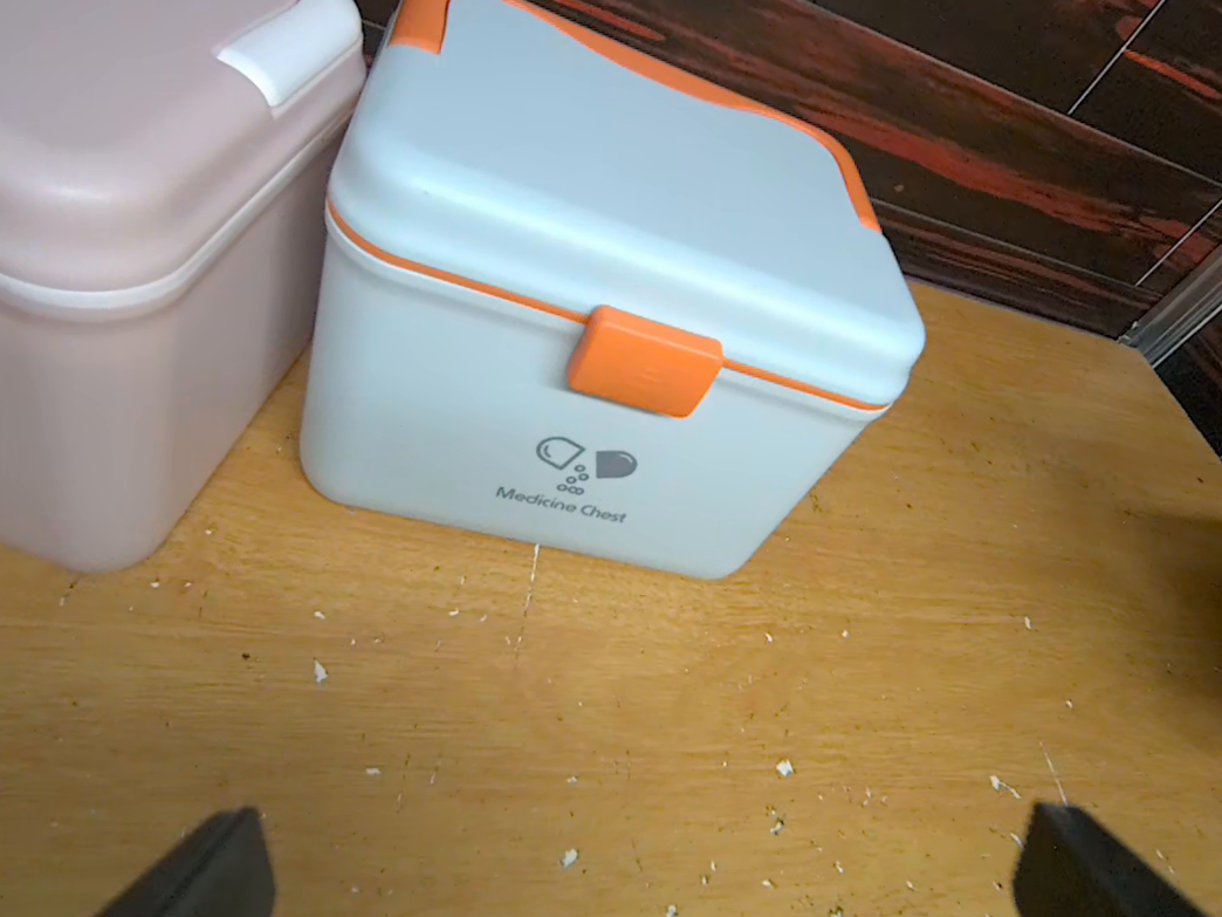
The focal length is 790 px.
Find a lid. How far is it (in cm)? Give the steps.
Pixel: (550, 169)
Edge pixels: (356, 111), (918, 354)
Size in pixels = sqrt((918 - 356)^2 + (354 - 111)^2) = 612 px
Real size: about 20.2 cm
Distance from the camera = focal length * real size / size in pixels = 790 * 20.2 / 612 = 26.1 cm
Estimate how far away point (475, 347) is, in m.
0.262
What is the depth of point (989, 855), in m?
0.347
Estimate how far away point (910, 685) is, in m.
0.390
